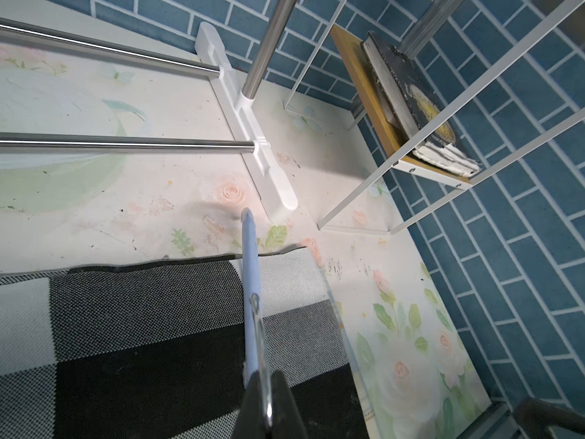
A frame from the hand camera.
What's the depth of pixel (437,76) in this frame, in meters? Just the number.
0.613

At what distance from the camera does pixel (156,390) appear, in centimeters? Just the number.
18.9

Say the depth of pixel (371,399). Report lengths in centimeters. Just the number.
33.4

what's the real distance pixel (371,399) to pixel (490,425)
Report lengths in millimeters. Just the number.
278

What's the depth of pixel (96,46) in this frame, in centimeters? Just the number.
32.6

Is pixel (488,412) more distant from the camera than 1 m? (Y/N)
N

